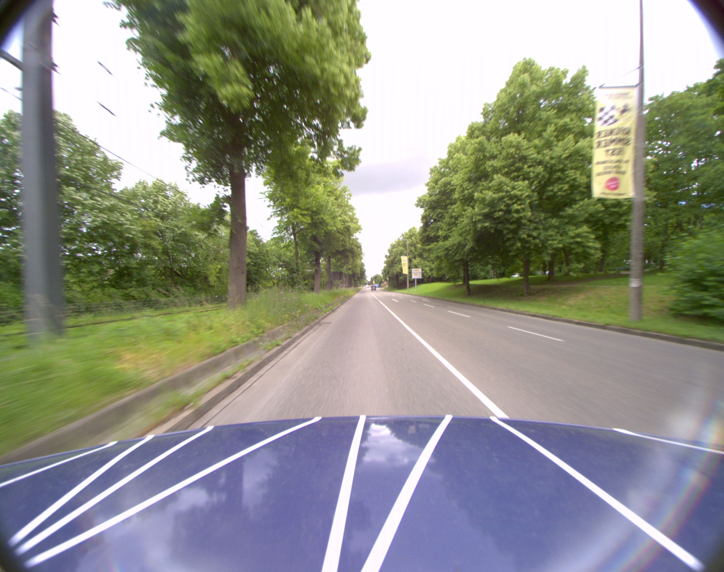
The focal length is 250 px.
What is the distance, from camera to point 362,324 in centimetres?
1092

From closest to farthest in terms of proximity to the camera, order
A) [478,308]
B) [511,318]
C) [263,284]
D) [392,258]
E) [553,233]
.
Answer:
1. [511,318]
2. [553,233]
3. [478,308]
4. [263,284]
5. [392,258]

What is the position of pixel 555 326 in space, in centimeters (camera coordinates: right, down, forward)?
(727, 143, 960)

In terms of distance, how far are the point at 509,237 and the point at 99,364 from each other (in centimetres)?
1737

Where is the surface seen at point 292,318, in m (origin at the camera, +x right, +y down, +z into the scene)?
(-2.47, 1.02, 8.83)

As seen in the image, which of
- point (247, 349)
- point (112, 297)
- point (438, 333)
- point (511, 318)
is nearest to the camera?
point (247, 349)

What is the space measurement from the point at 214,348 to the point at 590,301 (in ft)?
55.5

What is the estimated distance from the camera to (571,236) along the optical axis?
1374cm

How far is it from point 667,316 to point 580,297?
5.42 m

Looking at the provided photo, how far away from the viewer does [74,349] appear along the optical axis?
3873 mm

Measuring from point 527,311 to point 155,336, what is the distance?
14647 millimetres

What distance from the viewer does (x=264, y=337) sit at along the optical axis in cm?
649

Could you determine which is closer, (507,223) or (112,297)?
(507,223)

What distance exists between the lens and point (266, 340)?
6.54 meters

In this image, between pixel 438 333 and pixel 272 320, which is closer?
pixel 272 320

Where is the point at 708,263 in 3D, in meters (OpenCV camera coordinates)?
(10.88, -0.80, 8.02)

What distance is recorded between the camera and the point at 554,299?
15350 mm

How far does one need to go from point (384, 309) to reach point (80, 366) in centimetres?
1449

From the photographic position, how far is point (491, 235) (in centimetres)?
1801

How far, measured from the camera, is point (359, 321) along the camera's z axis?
12.2 m

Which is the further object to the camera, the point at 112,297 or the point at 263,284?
the point at 263,284

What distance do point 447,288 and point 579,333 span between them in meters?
31.2

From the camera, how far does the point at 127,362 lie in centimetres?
405
